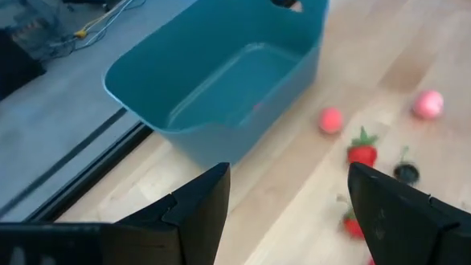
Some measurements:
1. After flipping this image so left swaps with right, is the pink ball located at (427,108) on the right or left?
left
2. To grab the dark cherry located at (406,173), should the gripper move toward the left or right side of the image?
right
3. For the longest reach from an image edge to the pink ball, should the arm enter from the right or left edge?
left
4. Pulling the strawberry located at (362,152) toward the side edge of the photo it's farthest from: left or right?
left
